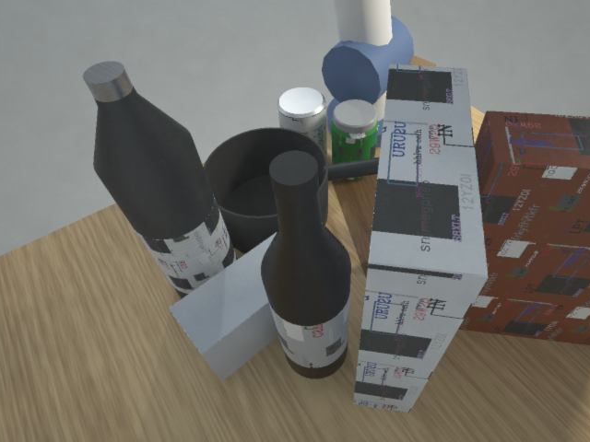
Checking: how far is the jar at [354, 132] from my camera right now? The jar at [354, 132] appears at a camera distance of 56.4 centimetres.
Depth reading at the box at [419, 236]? Seen from the camera, the box at [419, 236] lies at a depth of 21.4 centimetres.
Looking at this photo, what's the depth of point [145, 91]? The estimated depth of point [145, 91] from the camera is 241.9 centimetres.
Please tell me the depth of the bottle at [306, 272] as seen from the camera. The z-distance from the camera to the bottle at [306, 272] is 29.7 centimetres.
